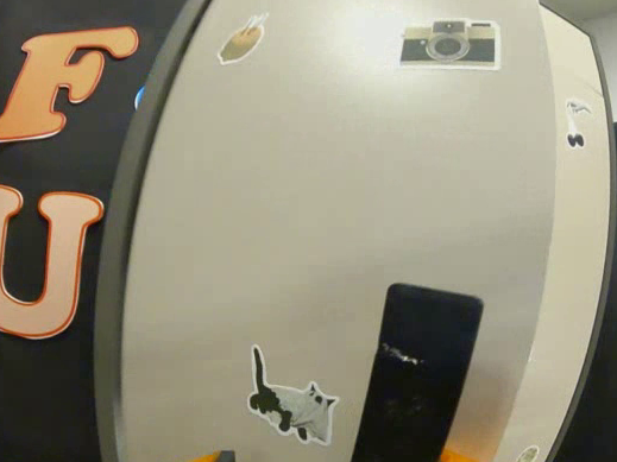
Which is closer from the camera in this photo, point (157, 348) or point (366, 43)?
point (366, 43)

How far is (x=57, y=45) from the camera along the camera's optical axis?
56.8 cm

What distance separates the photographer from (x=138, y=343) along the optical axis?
226mm

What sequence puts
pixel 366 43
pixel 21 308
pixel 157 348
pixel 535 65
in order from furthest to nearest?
pixel 21 308
pixel 157 348
pixel 366 43
pixel 535 65

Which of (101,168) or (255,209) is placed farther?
(101,168)

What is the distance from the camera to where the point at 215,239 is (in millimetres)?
198

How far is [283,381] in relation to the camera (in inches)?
6.33

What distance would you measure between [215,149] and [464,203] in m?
0.14

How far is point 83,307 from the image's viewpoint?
0.57 m

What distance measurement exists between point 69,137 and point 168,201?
1.715 feet

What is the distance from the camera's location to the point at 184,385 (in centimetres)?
19.7

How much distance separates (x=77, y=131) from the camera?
1.908 feet

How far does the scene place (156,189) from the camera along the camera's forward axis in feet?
0.78

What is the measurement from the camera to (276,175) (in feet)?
0.60

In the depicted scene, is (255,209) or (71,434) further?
(71,434)

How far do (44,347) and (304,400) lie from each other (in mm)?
638

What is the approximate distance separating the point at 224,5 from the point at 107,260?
241 millimetres

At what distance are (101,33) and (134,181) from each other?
64.6 cm

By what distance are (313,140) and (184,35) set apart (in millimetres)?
189

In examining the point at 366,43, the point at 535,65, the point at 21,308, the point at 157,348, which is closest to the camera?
the point at 535,65

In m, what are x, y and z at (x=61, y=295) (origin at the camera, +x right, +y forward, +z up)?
(-0.435, 0.556, -0.111)

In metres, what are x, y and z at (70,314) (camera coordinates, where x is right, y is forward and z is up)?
(-0.422, 0.561, -0.150)

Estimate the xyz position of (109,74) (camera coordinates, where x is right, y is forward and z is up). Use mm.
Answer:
(-382, 609, 358)
